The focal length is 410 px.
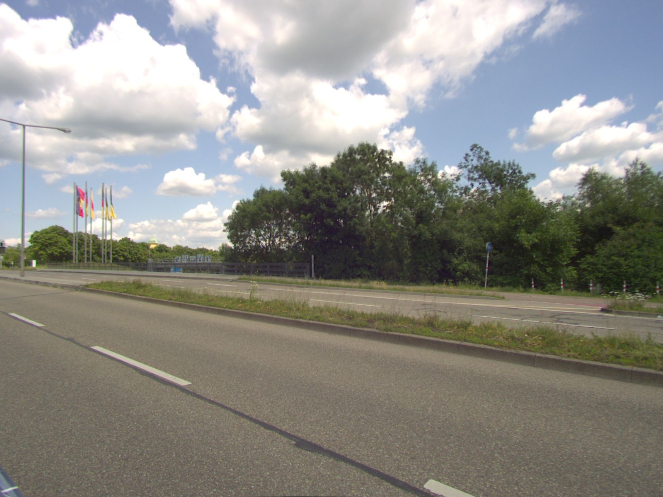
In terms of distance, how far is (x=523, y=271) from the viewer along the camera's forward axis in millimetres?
25493

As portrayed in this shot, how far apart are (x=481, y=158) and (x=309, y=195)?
22.7 metres

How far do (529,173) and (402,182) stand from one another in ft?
59.0

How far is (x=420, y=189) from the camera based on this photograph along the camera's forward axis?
27.5m

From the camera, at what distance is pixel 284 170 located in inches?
1264

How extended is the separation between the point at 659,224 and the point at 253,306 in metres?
26.9

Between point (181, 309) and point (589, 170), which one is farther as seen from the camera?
point (589, 170)

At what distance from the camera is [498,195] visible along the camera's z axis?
35.4 metres

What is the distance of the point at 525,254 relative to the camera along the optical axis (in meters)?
26.6

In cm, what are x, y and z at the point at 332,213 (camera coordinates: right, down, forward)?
(4, -248, 3065)

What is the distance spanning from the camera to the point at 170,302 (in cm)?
1165

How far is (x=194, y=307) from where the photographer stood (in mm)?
10803

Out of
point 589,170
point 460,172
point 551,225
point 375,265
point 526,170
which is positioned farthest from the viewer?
point 460,172

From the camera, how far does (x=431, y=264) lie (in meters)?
27.3

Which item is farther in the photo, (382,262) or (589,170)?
(589,170)

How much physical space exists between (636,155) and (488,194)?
1136 centimetres

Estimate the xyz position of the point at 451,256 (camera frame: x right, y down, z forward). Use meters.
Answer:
(7.70, 0.50, 27.22)

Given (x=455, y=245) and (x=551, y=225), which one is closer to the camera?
(x=551, y=225)

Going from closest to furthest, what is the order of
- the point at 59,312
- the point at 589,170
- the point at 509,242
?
the point at 59,312 < the point at 509,242 < the point at 589,170

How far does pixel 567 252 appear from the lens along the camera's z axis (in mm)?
25553

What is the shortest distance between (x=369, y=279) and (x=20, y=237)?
23.6 m

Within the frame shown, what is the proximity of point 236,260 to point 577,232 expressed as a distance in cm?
2674

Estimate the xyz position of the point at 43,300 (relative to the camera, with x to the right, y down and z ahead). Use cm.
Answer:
(-961, 168, 1321)
